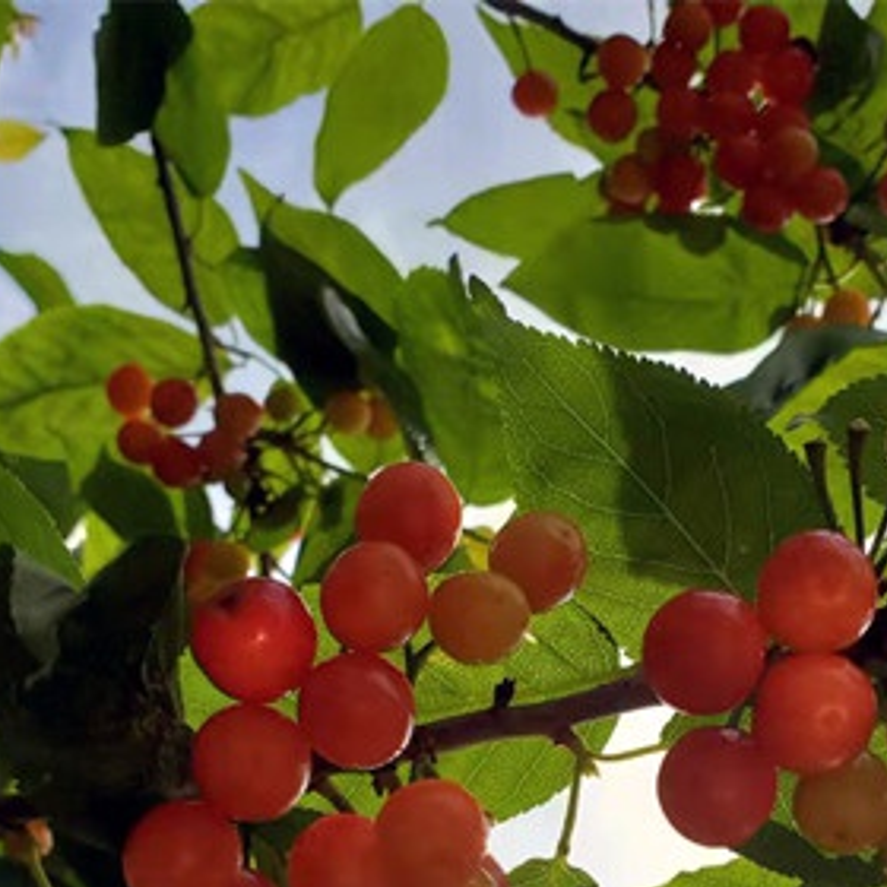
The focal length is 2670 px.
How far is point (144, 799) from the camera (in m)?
0.236
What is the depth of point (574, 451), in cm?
24.5
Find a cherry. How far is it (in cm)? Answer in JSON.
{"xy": [704, 650], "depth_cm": 22.6}
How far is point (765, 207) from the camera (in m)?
0.457
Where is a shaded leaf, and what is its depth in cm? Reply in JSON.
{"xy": [663, 283], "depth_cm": 44.7}
